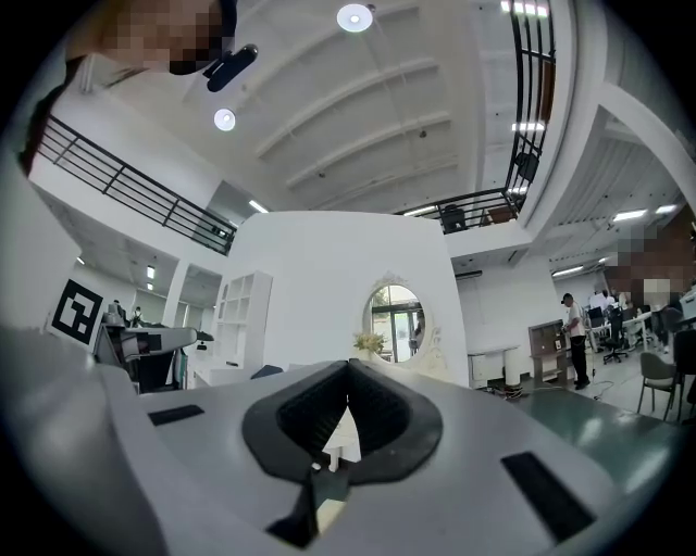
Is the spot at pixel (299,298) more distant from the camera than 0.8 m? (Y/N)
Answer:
Y
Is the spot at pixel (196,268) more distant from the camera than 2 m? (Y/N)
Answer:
Y
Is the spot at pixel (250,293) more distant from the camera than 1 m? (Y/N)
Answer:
Y
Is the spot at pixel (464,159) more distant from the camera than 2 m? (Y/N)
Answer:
Y
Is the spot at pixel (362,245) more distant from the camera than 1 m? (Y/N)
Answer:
Y
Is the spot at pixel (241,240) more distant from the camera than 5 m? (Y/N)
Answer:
N
